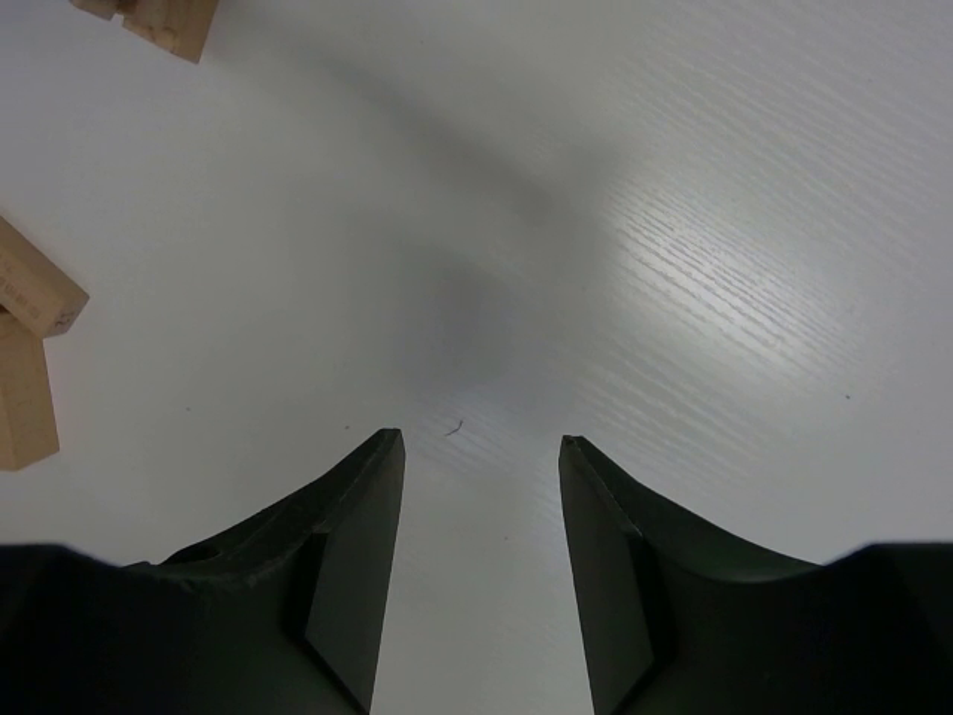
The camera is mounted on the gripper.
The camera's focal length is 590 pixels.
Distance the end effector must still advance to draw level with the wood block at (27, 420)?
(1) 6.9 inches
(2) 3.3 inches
(2)

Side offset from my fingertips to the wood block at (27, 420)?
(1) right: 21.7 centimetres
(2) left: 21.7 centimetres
(2)

